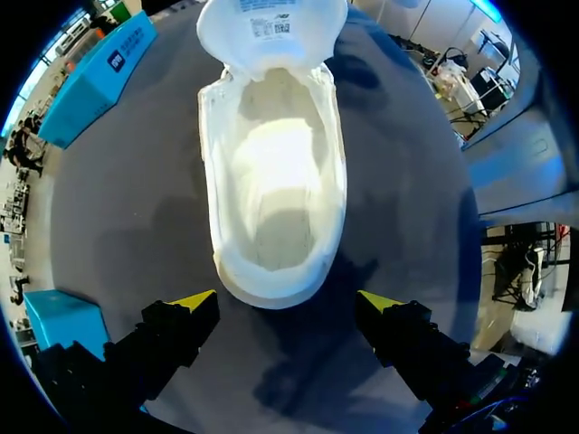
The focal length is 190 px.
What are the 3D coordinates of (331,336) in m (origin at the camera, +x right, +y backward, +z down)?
(0.048, -0.178, 0.126)

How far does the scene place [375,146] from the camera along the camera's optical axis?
201 millimetres

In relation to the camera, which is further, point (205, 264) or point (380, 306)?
point (205, 264)

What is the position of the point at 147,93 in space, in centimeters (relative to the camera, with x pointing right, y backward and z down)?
(-26.4, -22.3, -24.0)

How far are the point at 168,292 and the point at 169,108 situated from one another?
26.2 cm

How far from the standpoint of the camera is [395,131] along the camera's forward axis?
0.20 meters

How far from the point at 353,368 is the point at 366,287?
0.11m

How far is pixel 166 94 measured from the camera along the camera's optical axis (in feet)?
0.72

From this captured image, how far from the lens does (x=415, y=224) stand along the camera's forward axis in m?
0.19

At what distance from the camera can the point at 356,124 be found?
20.5 centimetres

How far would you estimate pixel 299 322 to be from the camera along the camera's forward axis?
0.592 ft

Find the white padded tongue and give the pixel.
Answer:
[270, 27]

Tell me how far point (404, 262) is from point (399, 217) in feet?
0.17

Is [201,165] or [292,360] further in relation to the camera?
[201,165]

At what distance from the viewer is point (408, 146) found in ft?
0.66

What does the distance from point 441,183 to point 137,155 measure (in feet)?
1.43

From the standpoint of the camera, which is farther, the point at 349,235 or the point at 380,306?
the point at 349,235

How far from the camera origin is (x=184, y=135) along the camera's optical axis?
0.21 metres
